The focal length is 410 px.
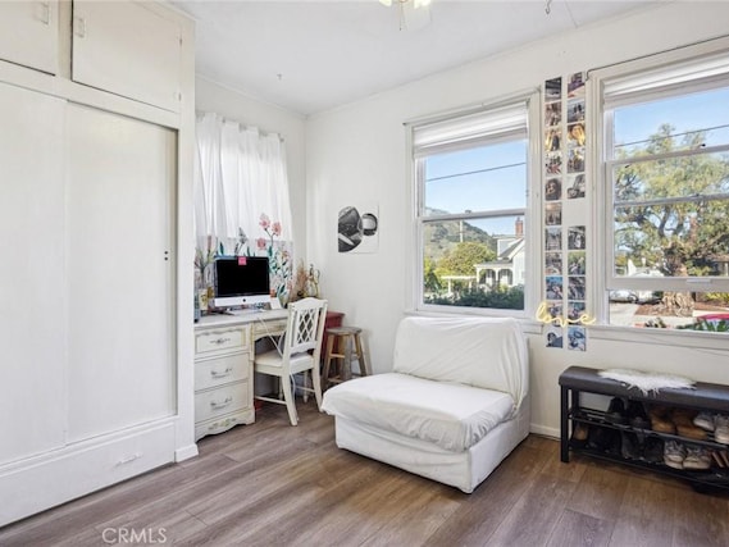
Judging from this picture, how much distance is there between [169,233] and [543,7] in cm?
273

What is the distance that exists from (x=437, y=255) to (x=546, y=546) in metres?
2.26

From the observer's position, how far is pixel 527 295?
3.07 meters

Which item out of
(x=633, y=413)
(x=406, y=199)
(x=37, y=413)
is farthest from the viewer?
(x=406, y=199)

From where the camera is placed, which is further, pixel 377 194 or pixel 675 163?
pixel 377 194

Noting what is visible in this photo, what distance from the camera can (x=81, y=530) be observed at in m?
1.87

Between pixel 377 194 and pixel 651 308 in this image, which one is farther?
pixel 377 194

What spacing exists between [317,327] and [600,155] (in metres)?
2.42

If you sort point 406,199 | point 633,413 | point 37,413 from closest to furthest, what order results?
1. point 37,413
2. point 633,413
3. point 406,199

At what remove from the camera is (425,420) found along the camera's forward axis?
2.26 m

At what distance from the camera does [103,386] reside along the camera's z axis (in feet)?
7.42

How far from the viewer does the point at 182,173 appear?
2.59 meters

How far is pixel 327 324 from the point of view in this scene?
400 cm

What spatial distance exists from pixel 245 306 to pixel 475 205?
220 cm

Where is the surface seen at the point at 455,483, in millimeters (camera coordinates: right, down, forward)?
(488, 1131, 2215)

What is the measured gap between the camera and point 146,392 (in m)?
2.45

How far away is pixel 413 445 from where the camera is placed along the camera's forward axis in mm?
2376

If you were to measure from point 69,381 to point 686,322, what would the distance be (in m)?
3.54

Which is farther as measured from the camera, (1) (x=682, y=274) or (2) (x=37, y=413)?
(1) (x=682, y=274)

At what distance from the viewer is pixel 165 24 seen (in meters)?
2.49

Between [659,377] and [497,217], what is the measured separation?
1.50 meters

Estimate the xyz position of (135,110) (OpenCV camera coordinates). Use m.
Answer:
(-1.34, -0.95, 2.37)

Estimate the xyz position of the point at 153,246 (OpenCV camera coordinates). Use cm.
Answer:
(-129, -16, 249)
